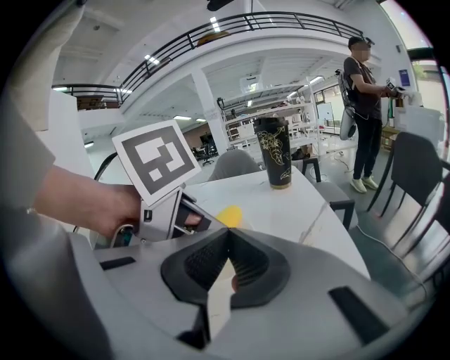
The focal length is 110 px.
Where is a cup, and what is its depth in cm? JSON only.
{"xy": [271, 130], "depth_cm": 22.0}
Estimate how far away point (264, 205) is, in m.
0.254
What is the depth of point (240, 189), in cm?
35.9
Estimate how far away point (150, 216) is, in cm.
8.4
